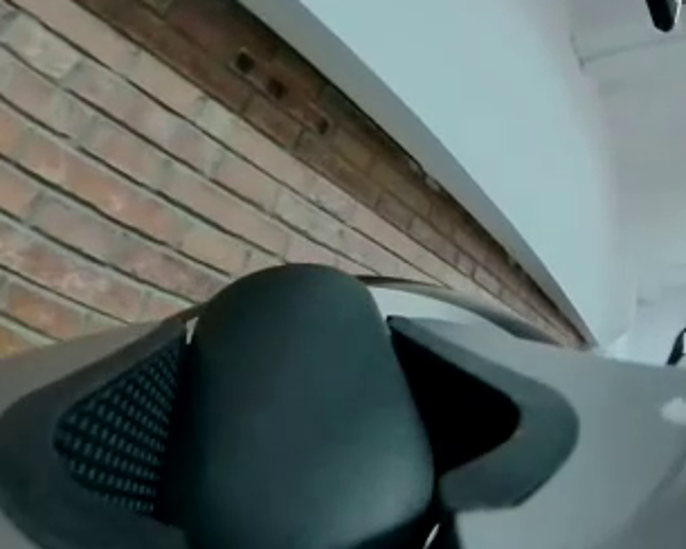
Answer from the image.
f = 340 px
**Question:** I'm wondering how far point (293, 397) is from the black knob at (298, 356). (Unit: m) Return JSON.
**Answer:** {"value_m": 0.013}

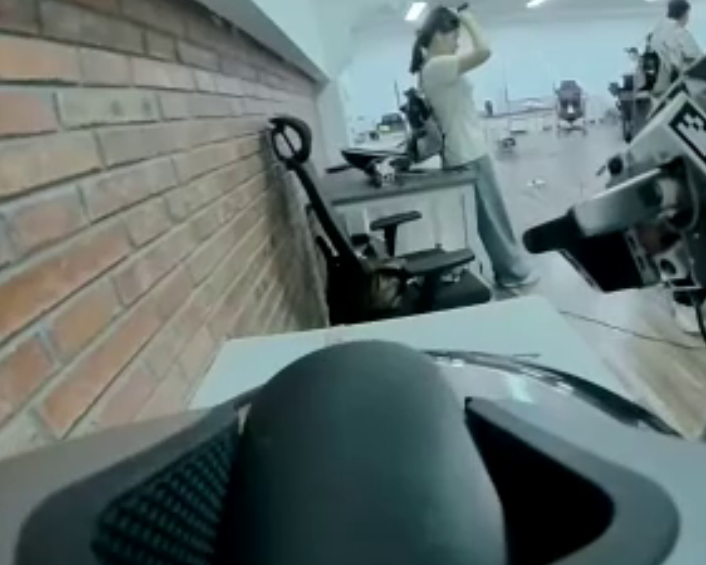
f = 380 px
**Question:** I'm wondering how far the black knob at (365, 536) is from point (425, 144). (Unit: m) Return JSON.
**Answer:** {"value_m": 1.982}

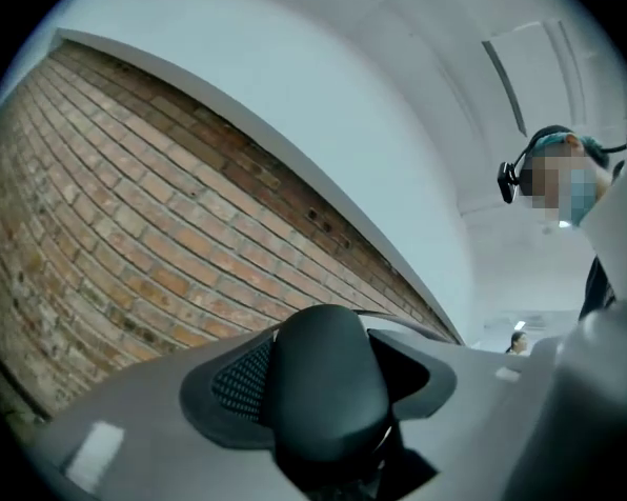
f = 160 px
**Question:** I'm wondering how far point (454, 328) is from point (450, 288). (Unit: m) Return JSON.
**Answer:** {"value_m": 0.644}

